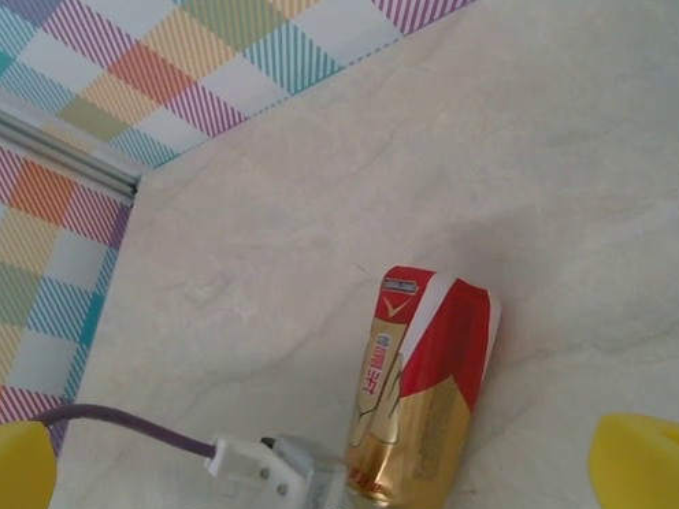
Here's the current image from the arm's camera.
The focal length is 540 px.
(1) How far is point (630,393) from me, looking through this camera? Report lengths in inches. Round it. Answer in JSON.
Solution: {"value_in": 12}
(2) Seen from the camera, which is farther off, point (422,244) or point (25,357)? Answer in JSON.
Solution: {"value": "point (25,357)"}
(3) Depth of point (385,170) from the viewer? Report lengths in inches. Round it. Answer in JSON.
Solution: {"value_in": 20}
